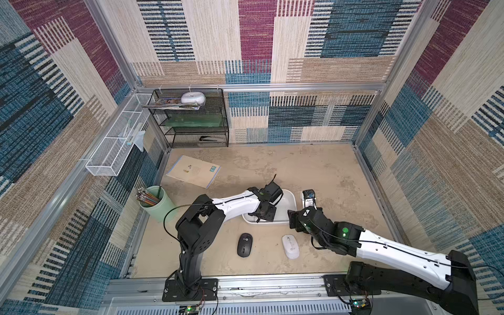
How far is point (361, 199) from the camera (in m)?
0.989
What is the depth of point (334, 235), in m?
0.568
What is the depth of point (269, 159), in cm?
116.4
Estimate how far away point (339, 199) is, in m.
0.993
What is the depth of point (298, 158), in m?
1.161
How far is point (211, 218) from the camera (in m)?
0.495
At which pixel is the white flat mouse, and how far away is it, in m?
(290, 246), 0.822 m
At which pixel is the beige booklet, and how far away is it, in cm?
(194, 171), 110.2 cm
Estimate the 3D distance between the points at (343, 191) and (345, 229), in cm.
51.8
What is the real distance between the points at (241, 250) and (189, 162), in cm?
57.3
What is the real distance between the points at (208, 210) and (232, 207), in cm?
6.8
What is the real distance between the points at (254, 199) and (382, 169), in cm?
78.3
